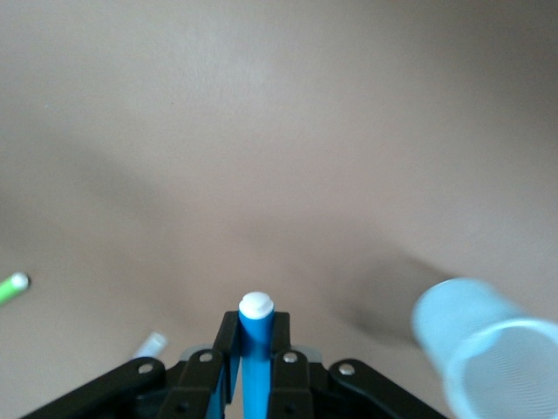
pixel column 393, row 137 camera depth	0.300 metres
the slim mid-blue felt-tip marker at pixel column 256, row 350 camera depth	0.146 metres
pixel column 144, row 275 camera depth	0.334 metres
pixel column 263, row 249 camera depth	0.322 metres
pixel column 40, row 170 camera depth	0.328 metres
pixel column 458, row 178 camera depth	0.300 metres
